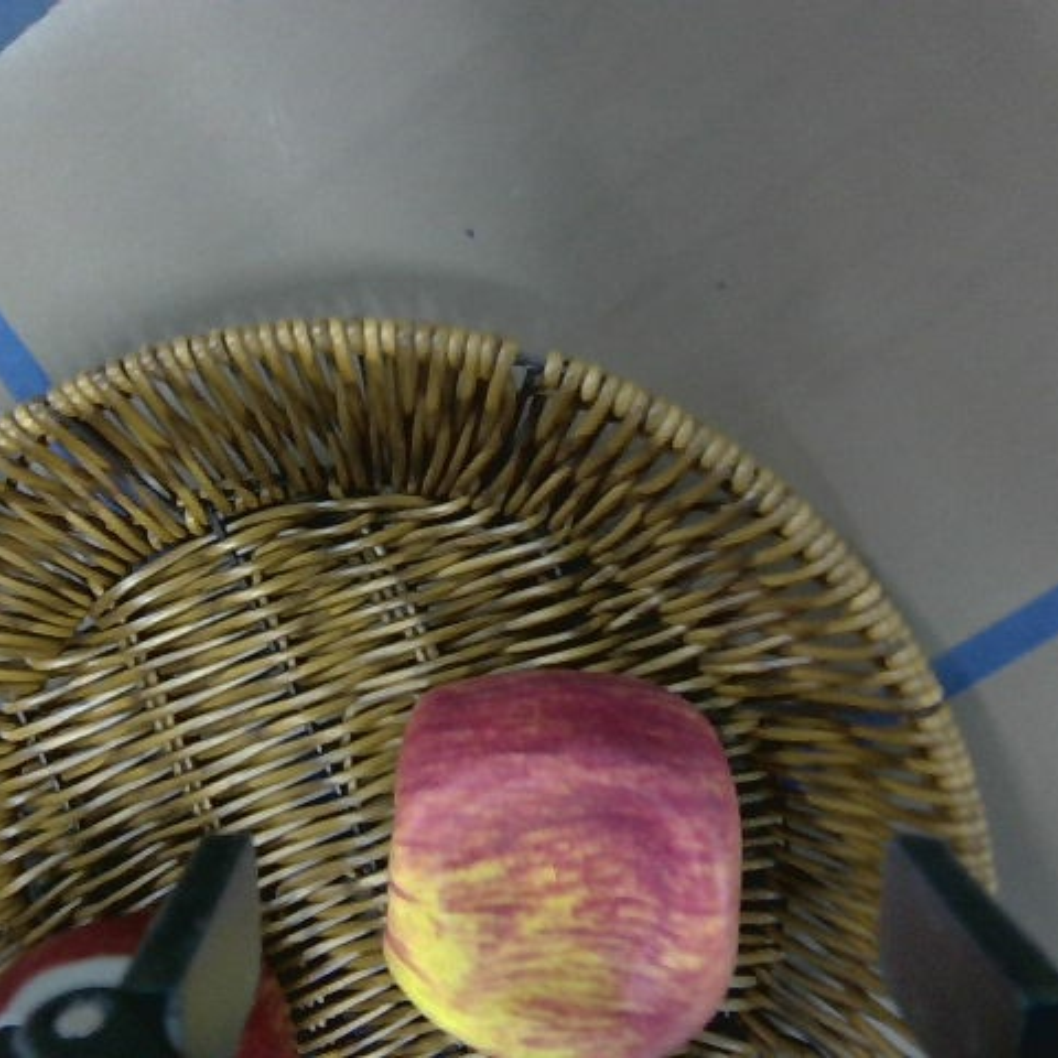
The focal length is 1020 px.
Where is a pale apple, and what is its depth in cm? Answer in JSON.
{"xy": [563, 860], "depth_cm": 16.2}
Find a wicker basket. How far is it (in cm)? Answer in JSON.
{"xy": [192, 576], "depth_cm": 22.0}
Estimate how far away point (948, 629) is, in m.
0.23
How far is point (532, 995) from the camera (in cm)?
16.3
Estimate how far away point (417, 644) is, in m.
0.22
